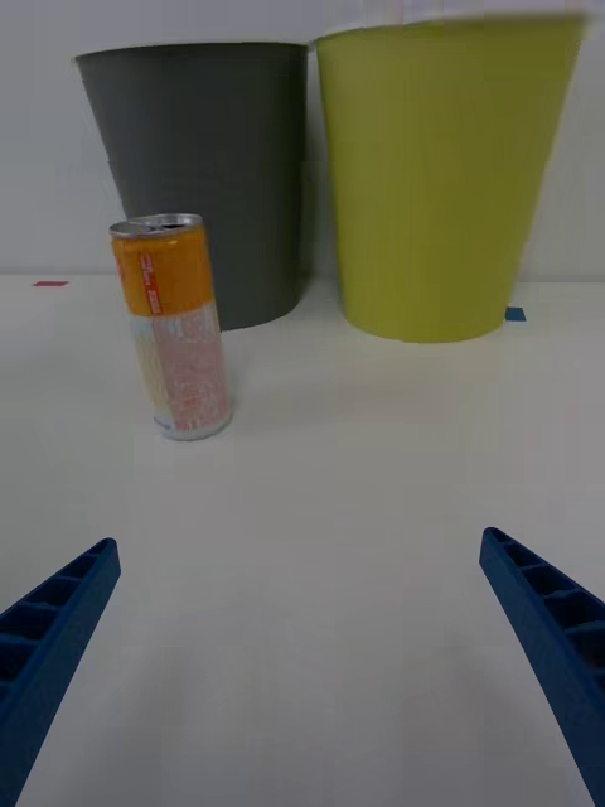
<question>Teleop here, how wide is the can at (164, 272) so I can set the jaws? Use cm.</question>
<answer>5.0 cm</answer>
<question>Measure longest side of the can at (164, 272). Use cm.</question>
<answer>13.7 cm</answer>
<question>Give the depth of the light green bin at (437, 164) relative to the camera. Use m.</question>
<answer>0.351 m</answer>
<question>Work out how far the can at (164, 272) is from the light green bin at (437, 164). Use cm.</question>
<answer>21.8 cm</answer>
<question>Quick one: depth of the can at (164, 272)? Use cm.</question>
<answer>26.2 cm</answer>
